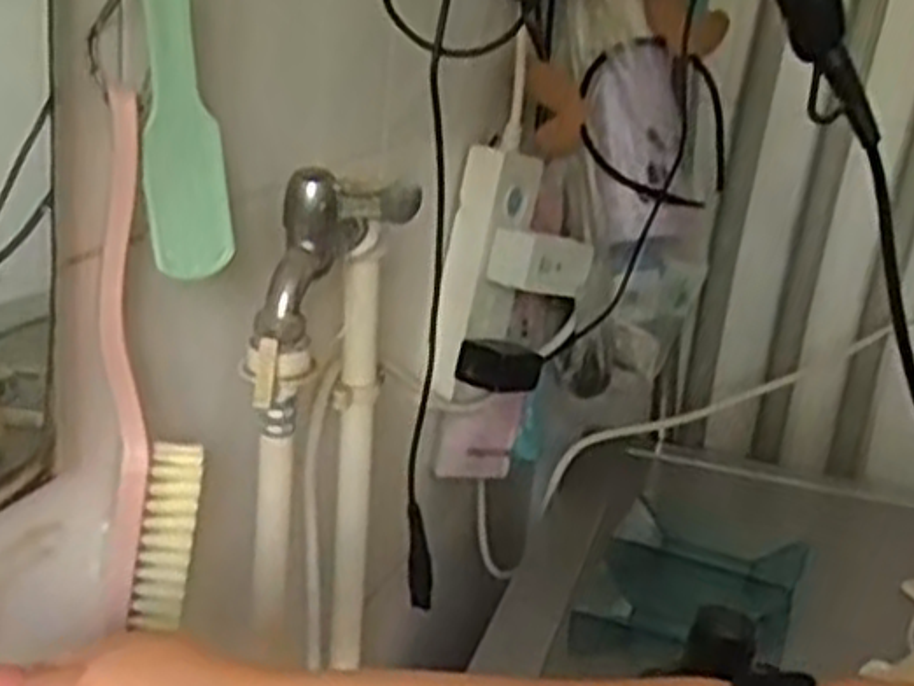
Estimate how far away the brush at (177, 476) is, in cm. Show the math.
Opposite edges: (136, 95), (132, 627)
Physical size across the view ≈ 20.7 cm
Size in the image = √((136 - 132)² + (627 - 95)²) = 532 px
Focal length ≈ 1180 px
Depth = focal length × physical size / size in the image = 1180 × 20.7 / 532 = 45.9 cm
